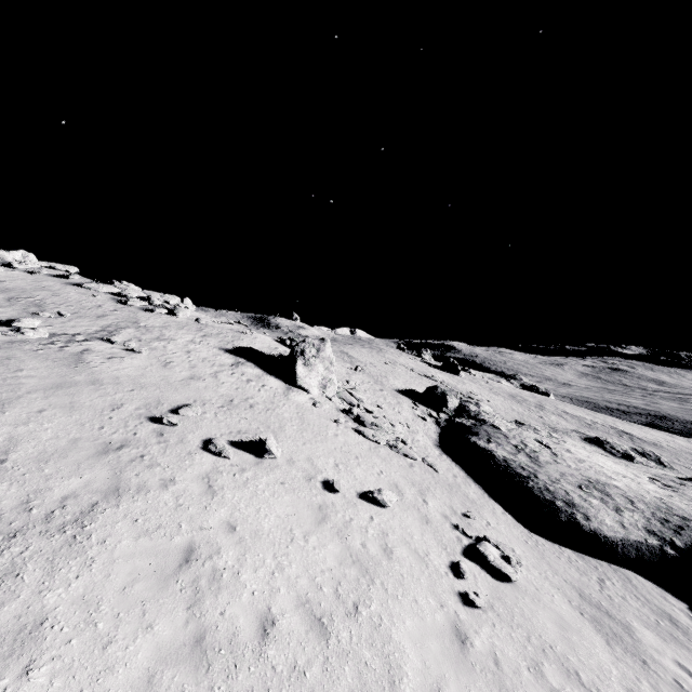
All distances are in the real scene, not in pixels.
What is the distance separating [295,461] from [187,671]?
23.5 feet

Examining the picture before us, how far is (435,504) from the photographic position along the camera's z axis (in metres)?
13.2

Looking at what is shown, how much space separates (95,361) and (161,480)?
8131 mm

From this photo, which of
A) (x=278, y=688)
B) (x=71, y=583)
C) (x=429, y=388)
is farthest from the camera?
(x=429, y=388)

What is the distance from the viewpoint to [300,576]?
7426mm

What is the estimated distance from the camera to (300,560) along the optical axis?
7.86m

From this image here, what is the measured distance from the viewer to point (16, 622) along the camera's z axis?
16.2ft

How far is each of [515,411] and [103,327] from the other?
42029 millimetres

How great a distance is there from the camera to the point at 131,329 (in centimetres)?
1884

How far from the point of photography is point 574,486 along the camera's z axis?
17484 mm

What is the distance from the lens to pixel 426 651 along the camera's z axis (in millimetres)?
6863

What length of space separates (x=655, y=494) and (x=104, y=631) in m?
24.6

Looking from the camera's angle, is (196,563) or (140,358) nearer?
(196,563)

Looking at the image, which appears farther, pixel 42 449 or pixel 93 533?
pixel 42 449

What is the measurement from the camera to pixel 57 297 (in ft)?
64.0

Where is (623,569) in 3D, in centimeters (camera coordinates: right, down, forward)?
(1104, 889, 1377)

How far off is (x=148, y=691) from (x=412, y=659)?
456 cm

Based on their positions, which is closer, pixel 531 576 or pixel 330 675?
pixel 330 675

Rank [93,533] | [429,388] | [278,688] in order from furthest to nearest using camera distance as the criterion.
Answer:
[429,388] → [93,533] → [278,688]

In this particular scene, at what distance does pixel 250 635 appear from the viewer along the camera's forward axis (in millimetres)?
5855

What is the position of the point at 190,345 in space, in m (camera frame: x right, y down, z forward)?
(-8.72, -0.03, 19.44)

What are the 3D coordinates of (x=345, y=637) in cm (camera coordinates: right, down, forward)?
(-1, 546, 648)

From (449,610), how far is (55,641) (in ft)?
25.0
